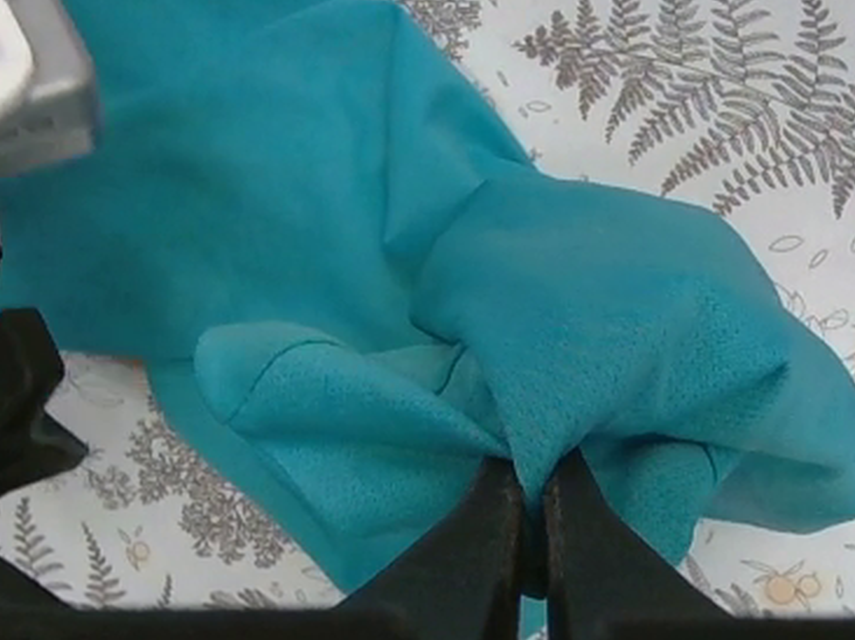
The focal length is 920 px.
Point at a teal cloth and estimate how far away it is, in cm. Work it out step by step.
Location: (365, 304)
Edges: (250, 493), (497, 119)
Apparent size = sqrt((497 - 250)^2 + (493 - 119)^2) = 448 px
Actual size ≈ 17.8 cm
Depth = focal length * actual size / apparent size = 920 * 17.8 / 448 = 36.6 cm
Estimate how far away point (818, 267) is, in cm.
34.9
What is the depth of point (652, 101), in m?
0.35
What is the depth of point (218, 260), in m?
0.36
